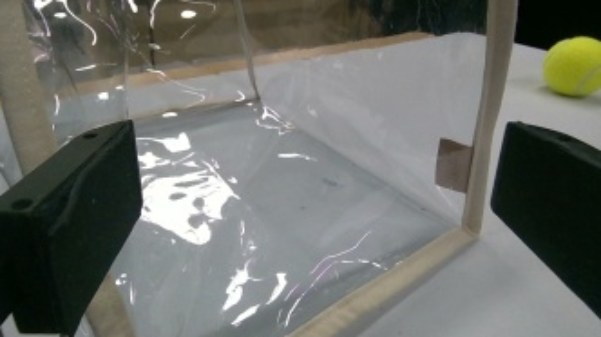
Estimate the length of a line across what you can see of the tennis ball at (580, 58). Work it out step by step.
Actual span ~ 6.8 cm
Endpoints: (580, 37), (580, 96)
Span in pixels = 96 - 37 = 59 px
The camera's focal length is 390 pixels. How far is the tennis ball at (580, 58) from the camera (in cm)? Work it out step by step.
Distance from the camera = focal length * actual span / span in pixels = 390 * 6.8 / 59 = 44.9 cm
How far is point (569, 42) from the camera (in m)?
0.45
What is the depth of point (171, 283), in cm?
20.2
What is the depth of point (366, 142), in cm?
34.0
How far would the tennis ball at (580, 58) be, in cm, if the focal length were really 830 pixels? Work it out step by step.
Distance from the camera = focal length * actual span / span in pixels = 830 * 6.8 / 59 = 95.7 cm
